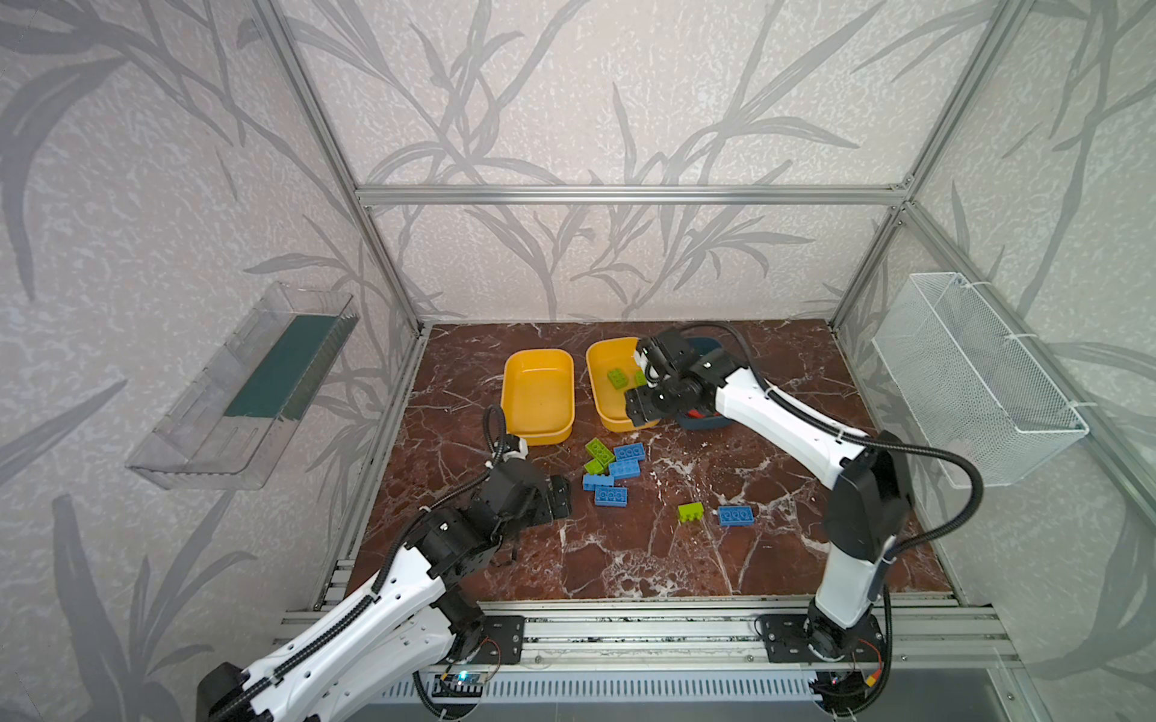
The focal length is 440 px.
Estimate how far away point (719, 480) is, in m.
0.941
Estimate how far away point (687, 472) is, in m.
0.952
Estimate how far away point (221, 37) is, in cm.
65.3
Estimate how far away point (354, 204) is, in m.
0.954
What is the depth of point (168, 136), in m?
0.574
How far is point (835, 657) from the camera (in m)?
0.667
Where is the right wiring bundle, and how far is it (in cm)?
(842, 691), 73.5 cm
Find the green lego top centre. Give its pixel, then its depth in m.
(601, 455), 0.953 m
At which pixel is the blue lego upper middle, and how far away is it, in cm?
(622, 467), 93.9 cm
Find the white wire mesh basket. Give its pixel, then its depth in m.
(1003, 423), 0.613 m
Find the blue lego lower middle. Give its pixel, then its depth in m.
(604, 496), 0.901 m
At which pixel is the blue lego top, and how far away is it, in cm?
(625, 452), 95.5 cm
